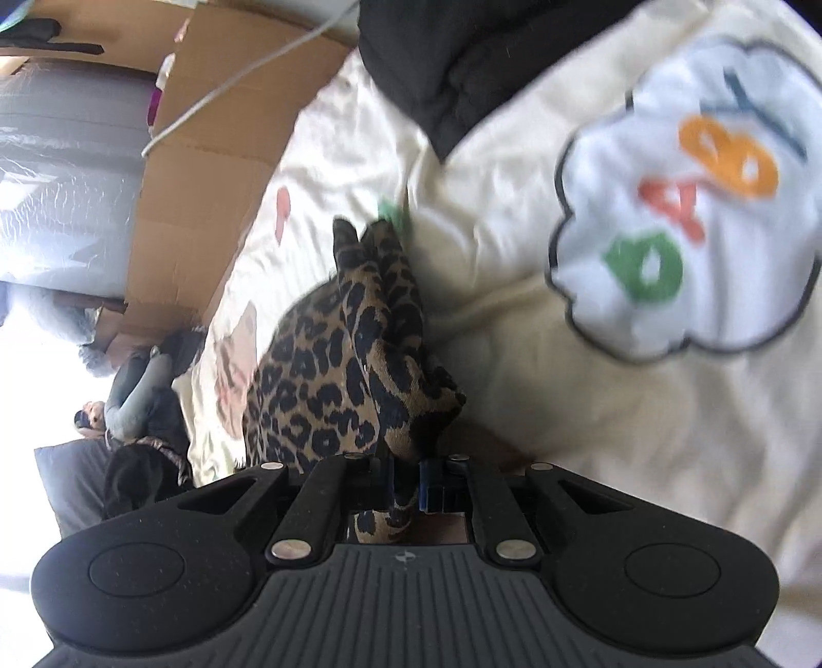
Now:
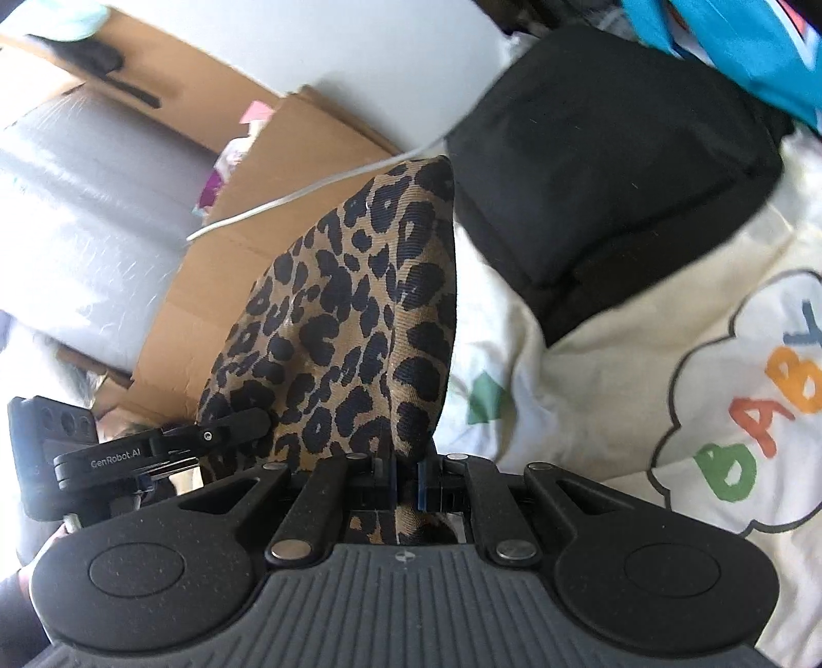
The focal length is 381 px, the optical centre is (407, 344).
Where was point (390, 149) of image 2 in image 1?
[306, 25]
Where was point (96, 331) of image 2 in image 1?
[84, 267]
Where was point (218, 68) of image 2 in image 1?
[149, 2]
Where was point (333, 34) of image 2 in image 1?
out of view
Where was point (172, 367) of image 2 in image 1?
[158, 279]
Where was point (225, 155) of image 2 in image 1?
[163, 72]
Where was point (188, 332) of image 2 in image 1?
[163, 240]
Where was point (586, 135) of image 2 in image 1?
out of view
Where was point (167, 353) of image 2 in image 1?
[150, 267]
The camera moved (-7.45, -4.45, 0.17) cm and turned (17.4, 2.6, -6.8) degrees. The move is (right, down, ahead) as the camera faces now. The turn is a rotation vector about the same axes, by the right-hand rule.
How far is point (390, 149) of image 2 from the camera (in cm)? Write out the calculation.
Match in image 1: (306, 25)
Lens distortion: too large to triangulate
Depth by eye ≈ 39.6 cm
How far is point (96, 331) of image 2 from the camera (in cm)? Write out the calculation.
Match in image 1: (84, 267)
Lens distortion: too large to triangulate
Depth by eye ≈ 62.8 cm
